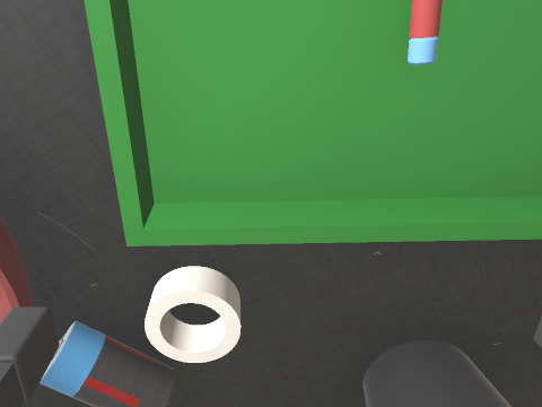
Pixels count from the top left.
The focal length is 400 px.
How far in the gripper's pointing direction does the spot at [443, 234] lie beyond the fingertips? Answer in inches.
2.7 inches in the pointing direction.
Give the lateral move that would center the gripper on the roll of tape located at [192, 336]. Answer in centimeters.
3.6 centimeters to the left, more or less.
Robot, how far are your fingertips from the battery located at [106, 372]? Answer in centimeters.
14.3 centimeters away.
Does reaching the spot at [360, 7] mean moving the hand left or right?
It's right for the spot at [360, 7].
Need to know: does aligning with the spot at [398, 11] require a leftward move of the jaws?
No.
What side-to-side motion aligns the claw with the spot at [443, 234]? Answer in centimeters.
Best guess: 7.0 centimeters to the right.
